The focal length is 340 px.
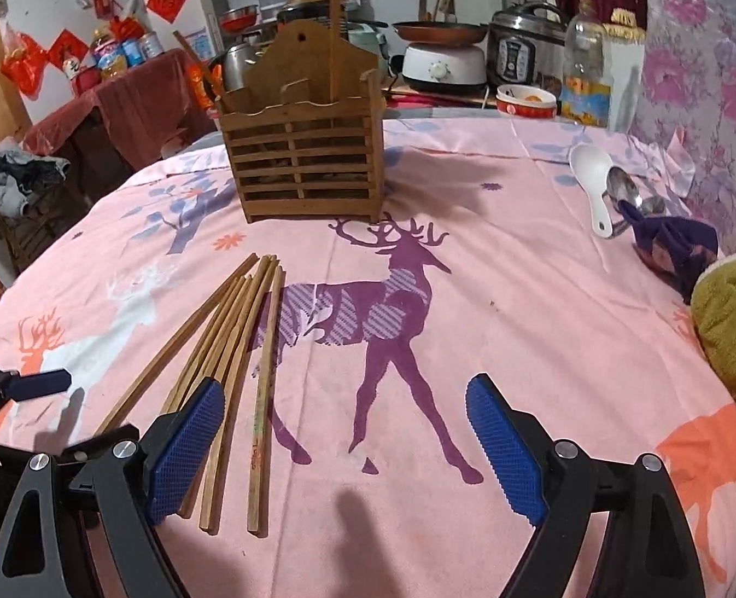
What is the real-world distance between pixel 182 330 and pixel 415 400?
0.169m

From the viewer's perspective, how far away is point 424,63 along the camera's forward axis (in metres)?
0.675

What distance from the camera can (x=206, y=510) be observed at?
0.130 meters

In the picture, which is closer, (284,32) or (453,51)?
(284,32)

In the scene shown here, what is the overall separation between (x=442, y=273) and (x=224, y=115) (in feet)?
0.787

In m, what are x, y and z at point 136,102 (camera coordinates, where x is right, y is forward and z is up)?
(-1.209, 1.236, 1.037)

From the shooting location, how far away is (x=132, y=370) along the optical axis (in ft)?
0.642

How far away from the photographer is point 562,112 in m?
0.516

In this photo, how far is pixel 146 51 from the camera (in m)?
1.234

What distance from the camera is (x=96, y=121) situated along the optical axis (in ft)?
3.633

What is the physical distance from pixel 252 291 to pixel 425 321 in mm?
127

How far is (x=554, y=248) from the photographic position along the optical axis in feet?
0.816

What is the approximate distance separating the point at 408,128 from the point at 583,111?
1.193 feet

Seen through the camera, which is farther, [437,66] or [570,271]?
[437,66]

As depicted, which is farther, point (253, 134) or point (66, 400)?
point (253, 134)

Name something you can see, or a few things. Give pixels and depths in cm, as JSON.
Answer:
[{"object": "pink deer-print tablecloth", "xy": [509, 278], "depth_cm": 22.7}]

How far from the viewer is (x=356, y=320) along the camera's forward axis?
0.715 ft

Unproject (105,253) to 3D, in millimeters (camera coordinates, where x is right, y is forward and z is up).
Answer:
(-315, 312, 52)
